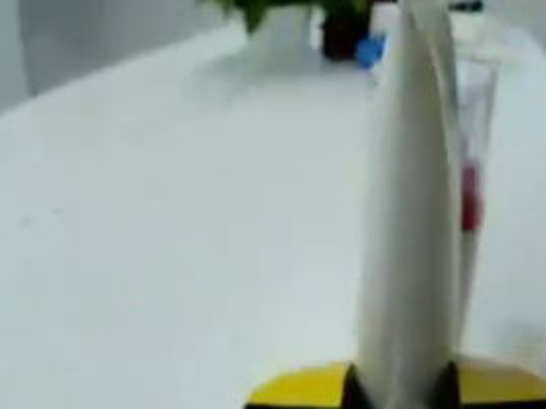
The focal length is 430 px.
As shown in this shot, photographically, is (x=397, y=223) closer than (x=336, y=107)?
Yes

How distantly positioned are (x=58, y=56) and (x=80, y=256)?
298.1cm

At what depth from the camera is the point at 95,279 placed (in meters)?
0.32

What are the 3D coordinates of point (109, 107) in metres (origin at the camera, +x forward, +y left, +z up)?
(0.732, 0.302, 0.165)

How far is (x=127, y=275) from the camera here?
31.8 cm

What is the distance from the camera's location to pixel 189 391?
223 mm

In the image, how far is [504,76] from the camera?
28.12 inches

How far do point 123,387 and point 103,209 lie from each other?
222 millimetres

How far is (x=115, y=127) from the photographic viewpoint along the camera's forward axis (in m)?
0.63

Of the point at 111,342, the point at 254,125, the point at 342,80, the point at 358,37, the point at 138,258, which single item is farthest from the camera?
the point at 358,37

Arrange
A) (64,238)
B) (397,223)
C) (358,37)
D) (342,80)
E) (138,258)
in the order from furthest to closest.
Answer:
(358,37)
(342,80)
(64,238)
(138,258)
(397,223)

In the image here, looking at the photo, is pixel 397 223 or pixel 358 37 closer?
pixel 397 223

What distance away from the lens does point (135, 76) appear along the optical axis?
0.94 metres

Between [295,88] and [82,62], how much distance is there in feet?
8.30

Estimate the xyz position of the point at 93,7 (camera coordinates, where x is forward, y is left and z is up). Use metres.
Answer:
(2.481, 1.259, 1.228)

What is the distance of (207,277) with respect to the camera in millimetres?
310

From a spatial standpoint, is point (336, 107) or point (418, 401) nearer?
point (418, 401)

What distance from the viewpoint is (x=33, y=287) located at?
312 mm

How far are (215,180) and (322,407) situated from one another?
36.9 cm

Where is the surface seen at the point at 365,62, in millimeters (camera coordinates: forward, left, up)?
(813, -175, 281)

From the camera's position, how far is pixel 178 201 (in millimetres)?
411

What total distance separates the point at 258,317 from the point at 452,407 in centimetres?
19.7

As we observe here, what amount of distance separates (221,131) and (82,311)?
0.33 metres
